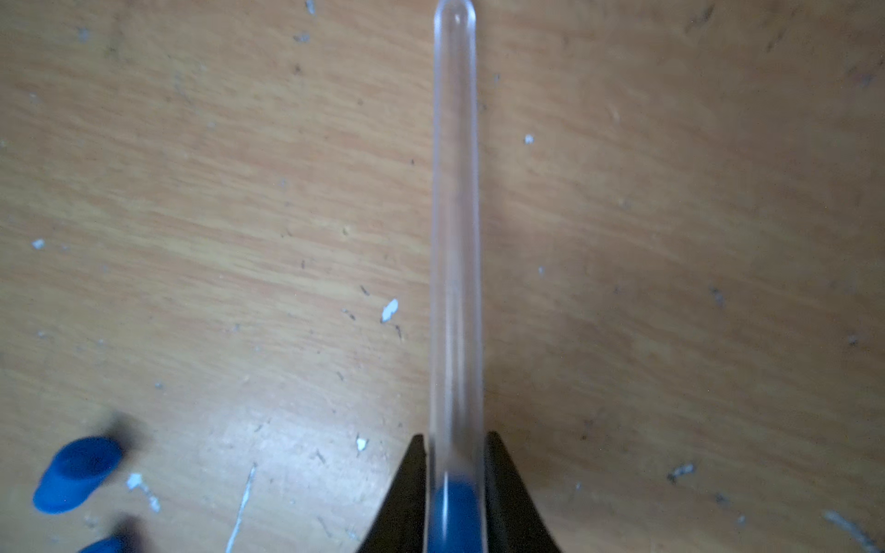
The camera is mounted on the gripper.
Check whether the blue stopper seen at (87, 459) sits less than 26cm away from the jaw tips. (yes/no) Yes
